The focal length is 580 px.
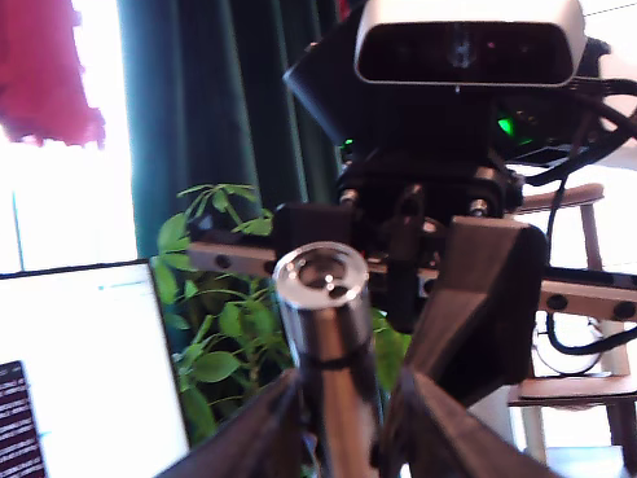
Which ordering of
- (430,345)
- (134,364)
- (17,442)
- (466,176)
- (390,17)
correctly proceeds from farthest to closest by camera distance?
(134,364), (17,442), (466,176), (390,17), (430,345)

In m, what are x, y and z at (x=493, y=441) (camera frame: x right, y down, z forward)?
(0.028, 0.033, 0.093)

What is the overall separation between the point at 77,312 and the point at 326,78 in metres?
0.382

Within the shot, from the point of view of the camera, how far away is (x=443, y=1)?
0.192m

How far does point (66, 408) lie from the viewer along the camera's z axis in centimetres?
49.2

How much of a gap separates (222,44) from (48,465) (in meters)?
1.719

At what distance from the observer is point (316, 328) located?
0.101 metres

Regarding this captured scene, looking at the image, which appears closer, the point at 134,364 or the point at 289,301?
the point at 289,301

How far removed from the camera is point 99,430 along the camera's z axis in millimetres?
514

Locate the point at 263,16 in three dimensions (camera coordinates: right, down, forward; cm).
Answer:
(-20.2, -82.2, 221.1)

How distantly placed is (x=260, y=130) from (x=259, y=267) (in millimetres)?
1829

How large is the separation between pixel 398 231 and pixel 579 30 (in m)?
0.089

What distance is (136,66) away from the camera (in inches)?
70.85

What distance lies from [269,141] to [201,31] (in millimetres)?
425

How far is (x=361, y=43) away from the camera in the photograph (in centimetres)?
19.9

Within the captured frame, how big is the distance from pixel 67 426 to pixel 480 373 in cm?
41.4

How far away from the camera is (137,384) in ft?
1.865

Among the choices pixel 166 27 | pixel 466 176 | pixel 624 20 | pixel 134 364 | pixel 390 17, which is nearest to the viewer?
pixel 390 17

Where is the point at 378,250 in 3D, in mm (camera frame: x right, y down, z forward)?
(22, 4, 211)

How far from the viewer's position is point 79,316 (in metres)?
0.532

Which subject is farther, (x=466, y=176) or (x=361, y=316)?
(x=466, y=176)

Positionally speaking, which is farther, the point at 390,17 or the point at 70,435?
the point at 70,435

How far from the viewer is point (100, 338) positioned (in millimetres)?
544
